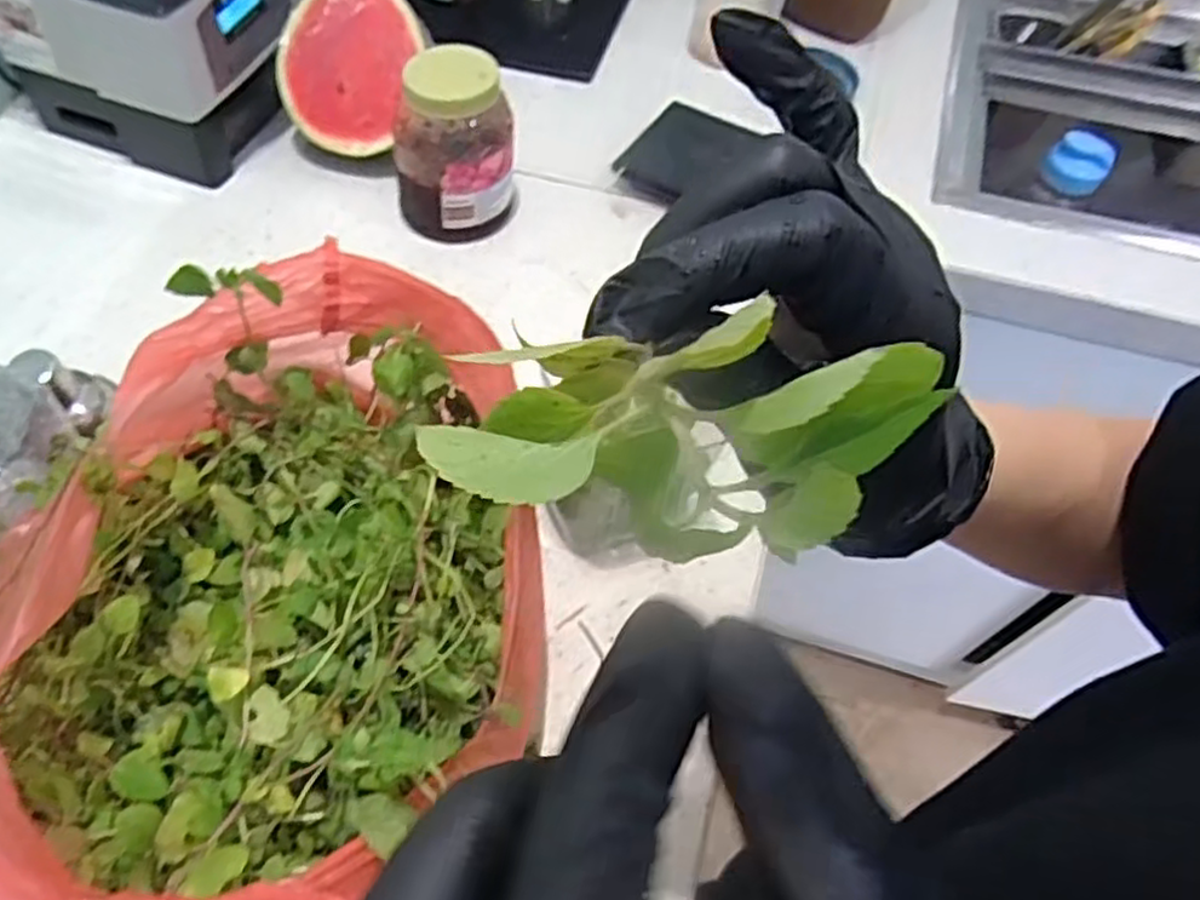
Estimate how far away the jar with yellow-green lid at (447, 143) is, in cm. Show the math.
Endpoints: (453, 43), (458, 241)
Physical size ~ 17.8 cm
Apparent size = sqrt((458 - 453)**2 + (241 - 43)**2) = 198 px
Focal length ~ 810 px
Distance = focal length * physical size / apparent size = 810 * 17.8 / 198 = 72.8 cm
